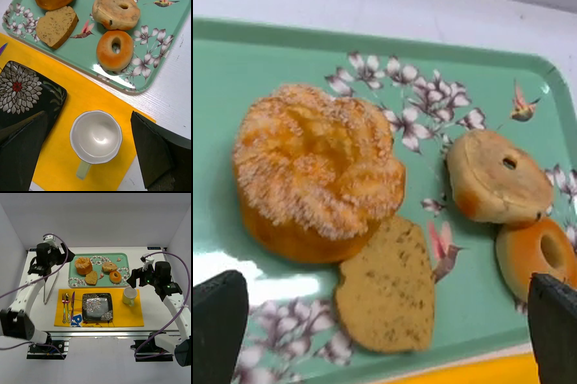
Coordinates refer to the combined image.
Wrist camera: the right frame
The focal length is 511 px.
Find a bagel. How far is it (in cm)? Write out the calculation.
Location: (498, 176)
Opposite edges: (446, 153), (546, 215)
Size in pixels = sqrt((546 - 446)**2 + (215 - 153)**2) = 118 px
Physical size ~ 10.8 cm
Distance = focal length * physical size / size in pixels = 511 * 10.8 / 118 = 46.8 cm
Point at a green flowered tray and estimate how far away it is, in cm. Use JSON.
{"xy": [193, 144], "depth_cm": 39.6}
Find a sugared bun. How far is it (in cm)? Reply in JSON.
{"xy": [316, 176], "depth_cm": 35.1}
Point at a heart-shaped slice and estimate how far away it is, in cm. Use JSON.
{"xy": [385, 287], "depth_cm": 41.7}
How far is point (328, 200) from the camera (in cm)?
33.4
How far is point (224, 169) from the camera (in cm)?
40.3
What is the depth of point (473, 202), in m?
0.450
